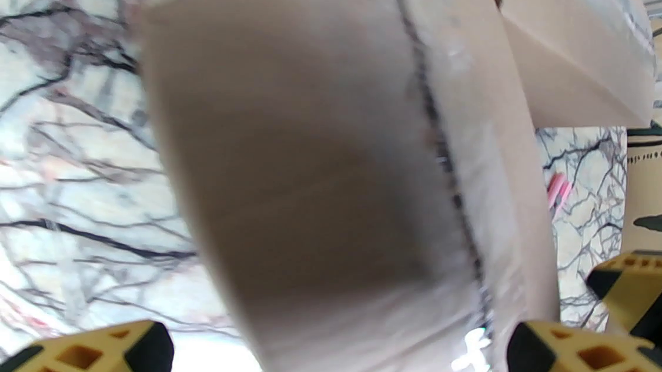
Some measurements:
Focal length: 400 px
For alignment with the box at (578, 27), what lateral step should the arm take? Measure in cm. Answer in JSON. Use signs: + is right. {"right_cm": 14.3}
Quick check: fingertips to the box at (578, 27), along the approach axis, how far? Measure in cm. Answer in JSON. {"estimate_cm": 12.5}
